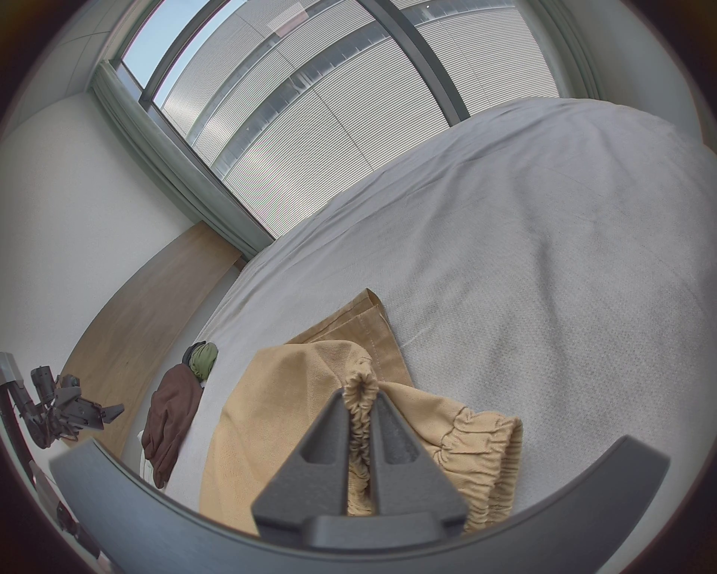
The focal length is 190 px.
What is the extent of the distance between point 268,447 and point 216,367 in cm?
41.2

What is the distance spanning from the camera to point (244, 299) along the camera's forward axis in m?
0.585

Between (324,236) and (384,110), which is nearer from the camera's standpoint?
(324,236)

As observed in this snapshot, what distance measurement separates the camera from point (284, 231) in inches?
50.65

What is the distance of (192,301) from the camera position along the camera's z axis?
2.869ft

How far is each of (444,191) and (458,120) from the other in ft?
2.933

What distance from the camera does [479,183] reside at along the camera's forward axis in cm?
23.4

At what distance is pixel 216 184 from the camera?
3.333 ft

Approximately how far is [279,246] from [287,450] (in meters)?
0.926

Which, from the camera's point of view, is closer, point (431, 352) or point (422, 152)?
point (431, 352)

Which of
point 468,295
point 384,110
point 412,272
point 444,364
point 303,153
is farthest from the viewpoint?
point 303,153

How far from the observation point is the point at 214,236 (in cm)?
113.5

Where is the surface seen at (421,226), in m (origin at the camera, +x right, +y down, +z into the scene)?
(0.086, -0.082, 0.249)

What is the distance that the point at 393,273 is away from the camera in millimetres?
216

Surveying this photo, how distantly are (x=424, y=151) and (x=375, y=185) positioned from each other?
237 mm

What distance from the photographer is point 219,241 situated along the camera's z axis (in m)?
1.159

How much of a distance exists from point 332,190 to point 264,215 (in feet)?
1.667

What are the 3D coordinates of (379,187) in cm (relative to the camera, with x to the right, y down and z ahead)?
(6.5, -30.0, 54.6)

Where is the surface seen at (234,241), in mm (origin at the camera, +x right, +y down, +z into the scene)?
(-855, -313, 1192)

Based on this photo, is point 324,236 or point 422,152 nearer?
point 324,236

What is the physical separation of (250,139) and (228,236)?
2.115ft

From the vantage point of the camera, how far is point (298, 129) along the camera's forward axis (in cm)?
87.1

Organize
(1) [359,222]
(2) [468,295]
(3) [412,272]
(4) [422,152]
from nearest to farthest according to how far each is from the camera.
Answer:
(2) [468,295]
(3) [412,272]
(1) [359,222]
(4) [422,152]
